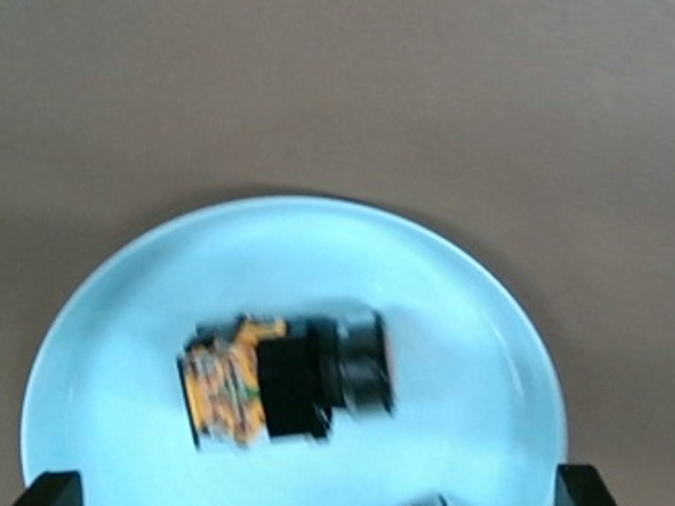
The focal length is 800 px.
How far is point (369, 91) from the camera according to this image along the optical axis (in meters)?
0.26

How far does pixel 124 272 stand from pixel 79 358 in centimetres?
3.8

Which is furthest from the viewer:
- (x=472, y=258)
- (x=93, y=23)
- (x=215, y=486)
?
(x=215, y=486)

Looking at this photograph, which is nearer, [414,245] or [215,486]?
[414,245]

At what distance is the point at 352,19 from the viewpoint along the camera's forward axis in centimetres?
25.6

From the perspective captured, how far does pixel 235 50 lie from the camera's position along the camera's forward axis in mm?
259

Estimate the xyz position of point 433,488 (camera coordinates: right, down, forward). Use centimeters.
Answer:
(3.6, 8.7, 30.4)

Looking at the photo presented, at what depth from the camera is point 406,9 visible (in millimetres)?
254

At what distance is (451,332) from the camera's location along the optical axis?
0.933ft

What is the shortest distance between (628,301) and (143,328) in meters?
0.17

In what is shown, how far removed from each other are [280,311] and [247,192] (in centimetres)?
4.4

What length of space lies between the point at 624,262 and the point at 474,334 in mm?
59

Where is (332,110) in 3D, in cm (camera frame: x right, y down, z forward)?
(-0.2, -4.8, 26.5)

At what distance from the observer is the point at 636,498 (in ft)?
1.01

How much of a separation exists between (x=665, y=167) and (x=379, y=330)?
0.374 ft

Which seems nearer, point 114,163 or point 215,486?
point 114,163

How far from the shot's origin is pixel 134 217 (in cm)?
27.7

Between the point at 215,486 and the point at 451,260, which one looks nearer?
the point at 451,260

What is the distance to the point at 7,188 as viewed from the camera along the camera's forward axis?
27.4 centimetres

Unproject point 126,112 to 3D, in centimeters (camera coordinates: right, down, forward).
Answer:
(-7.0, -4.7, 26.5)

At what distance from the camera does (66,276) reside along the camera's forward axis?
0.28 meters

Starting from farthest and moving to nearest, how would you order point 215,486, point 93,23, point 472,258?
1. point 215,486
2. point 472,258
3. point 93,23

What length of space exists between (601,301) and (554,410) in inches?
1.67
